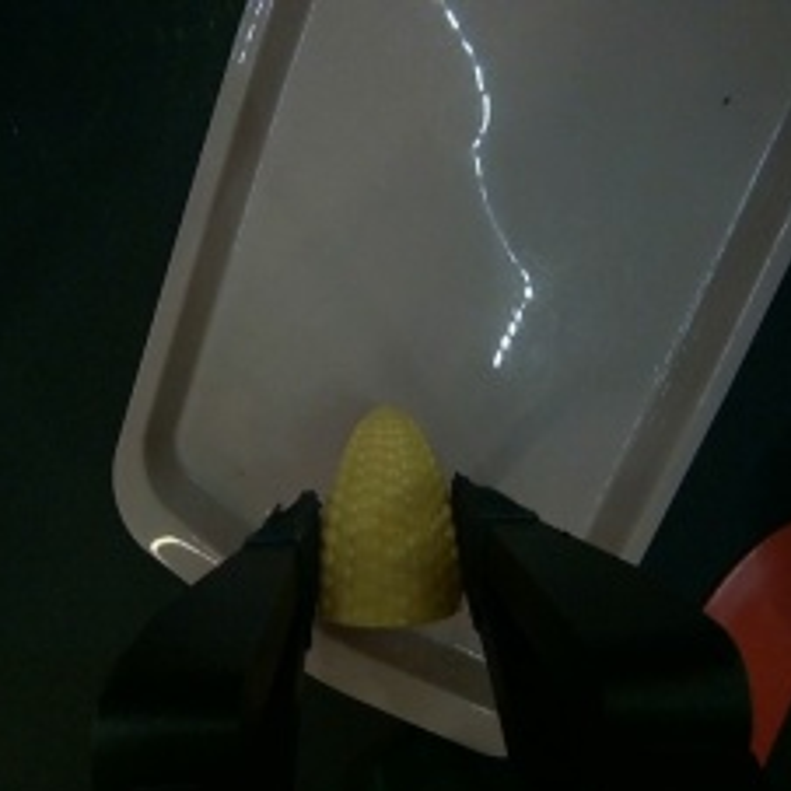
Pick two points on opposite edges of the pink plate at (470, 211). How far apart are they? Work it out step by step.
Actual size ≈ 17.5 cm
Edges: (162, 290), (775, 290)
Apparent size = 775 − 162 = 613 px
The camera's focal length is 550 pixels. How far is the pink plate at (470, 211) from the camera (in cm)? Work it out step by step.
Distance from the camera = focal length × actual size ÷ apparent size = 550 × 17.5 ÷ 613 = 15.7 cm
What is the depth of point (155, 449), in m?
0.171
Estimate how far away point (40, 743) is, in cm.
20.0
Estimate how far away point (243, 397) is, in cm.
17.2
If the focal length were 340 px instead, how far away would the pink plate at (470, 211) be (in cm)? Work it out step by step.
Distance from the camera = focal length × actual size ÷ apparent size = 340 × 17.5 ÷ 613 = 9.7 cm
